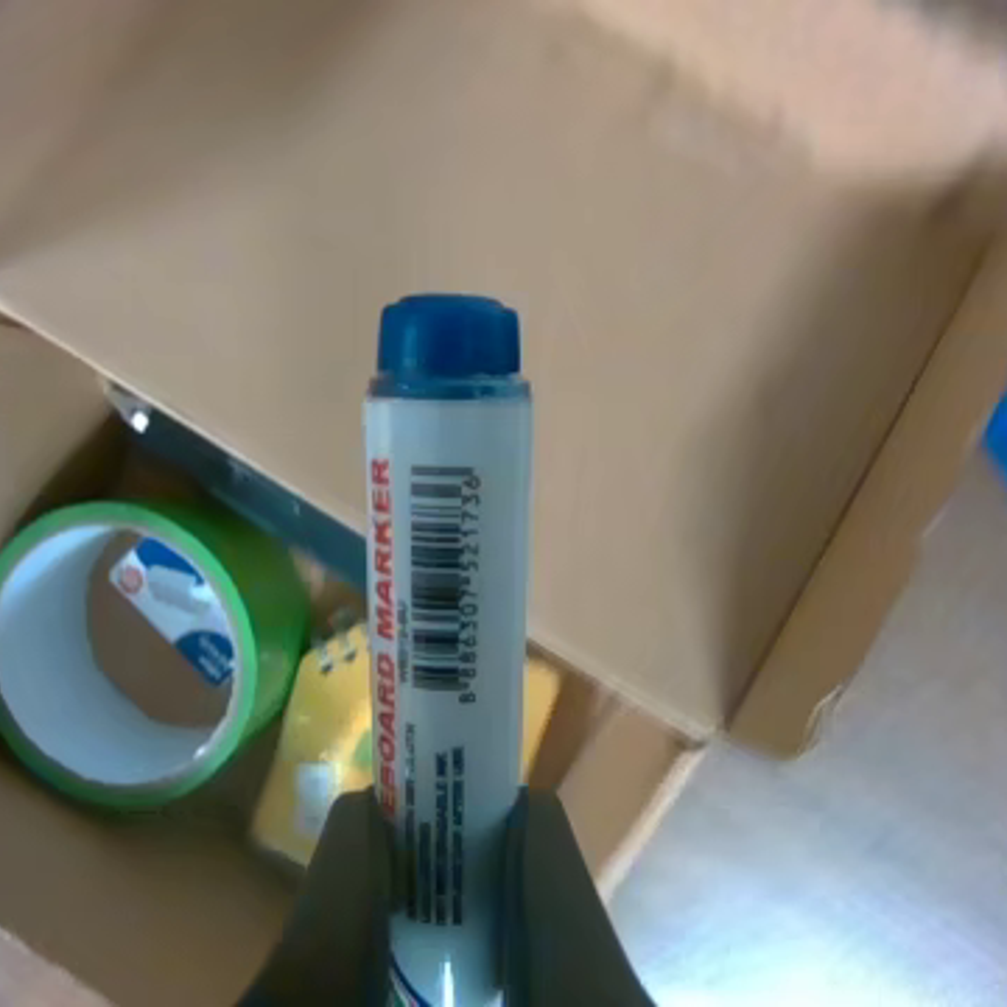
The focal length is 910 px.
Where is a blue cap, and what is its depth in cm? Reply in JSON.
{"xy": [446, 331], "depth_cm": 7.4}
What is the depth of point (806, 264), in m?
0.205
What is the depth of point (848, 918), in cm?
28.3
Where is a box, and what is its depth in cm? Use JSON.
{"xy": [762, 191], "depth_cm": 20.5}
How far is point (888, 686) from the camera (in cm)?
27.4
